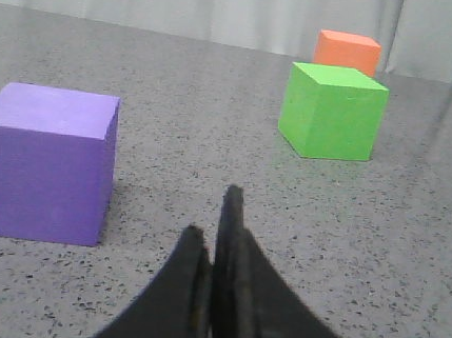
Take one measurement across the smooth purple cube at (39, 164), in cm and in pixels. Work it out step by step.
Physical span ≈ 8.2 cm
Edges: (32, 239), (48, 87)
Apparent span = √((48 - 32)² + (239 - 87)²) = 153 px
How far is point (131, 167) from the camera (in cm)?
34.4
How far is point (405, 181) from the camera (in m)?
0.400
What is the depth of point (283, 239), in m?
0.294
